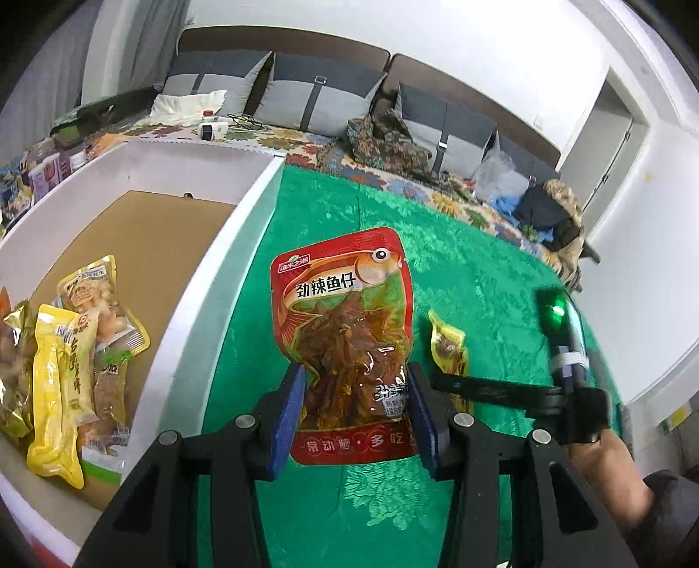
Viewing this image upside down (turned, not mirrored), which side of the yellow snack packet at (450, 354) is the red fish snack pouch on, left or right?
right
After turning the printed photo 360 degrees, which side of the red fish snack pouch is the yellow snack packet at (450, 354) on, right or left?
right
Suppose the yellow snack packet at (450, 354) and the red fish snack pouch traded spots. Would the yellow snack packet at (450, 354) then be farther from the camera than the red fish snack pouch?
no
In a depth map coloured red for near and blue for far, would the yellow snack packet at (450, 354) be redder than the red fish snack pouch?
no
